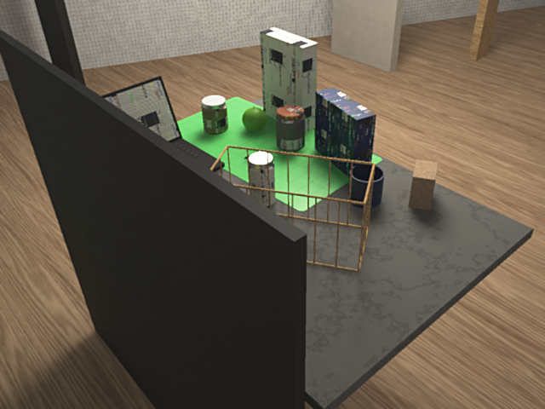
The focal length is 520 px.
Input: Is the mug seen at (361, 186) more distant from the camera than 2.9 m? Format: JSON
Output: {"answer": false}
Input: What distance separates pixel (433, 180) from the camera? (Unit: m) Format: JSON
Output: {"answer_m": 1.26}
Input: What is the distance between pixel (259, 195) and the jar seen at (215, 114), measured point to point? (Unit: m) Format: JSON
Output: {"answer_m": 0.42}
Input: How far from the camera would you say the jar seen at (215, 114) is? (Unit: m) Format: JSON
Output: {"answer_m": 1.61}
